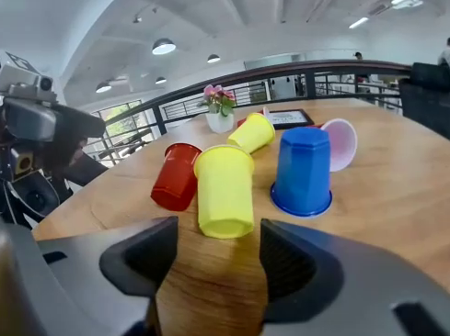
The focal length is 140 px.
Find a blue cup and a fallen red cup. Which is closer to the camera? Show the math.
Blue cup: pixel (302, 170), depth ≈ 11.7 cm
Fallen red cup: pixel (177, 176), depth ≈ 16.5 cm
Comparison: 11.7 < 16.5
Closer: blue cup
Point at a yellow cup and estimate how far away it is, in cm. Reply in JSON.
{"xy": [226, 190], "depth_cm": 11.8}
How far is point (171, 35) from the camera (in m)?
3.494
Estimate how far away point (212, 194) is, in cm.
12.1
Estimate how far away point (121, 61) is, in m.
3.640
